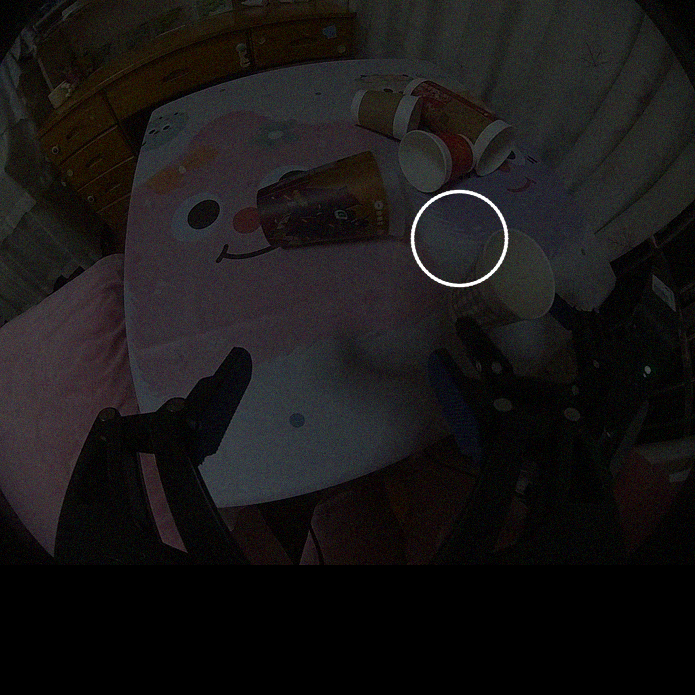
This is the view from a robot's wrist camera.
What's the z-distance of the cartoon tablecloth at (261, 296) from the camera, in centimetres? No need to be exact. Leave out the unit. 33
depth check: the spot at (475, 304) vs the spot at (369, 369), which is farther spot at (369, 369)
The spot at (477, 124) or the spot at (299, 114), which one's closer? spot at (477, 124)
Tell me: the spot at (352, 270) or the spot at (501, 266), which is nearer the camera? spot at (501, 266)
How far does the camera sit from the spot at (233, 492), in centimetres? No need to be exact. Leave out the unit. 22
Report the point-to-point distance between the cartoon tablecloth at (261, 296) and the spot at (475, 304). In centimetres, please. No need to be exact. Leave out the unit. 25
